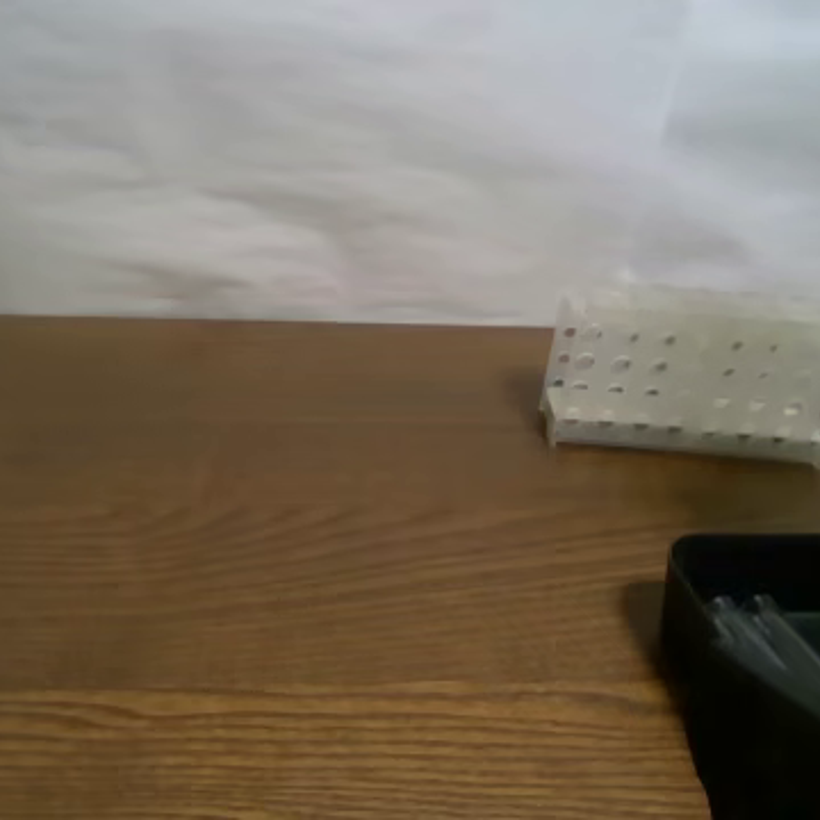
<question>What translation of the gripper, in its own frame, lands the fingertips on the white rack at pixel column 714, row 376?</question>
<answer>right by 22.2 cm, down by 11.2 cm, forward by 36.5 cm</answer>
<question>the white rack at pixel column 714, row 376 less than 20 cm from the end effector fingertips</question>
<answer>no</answer>
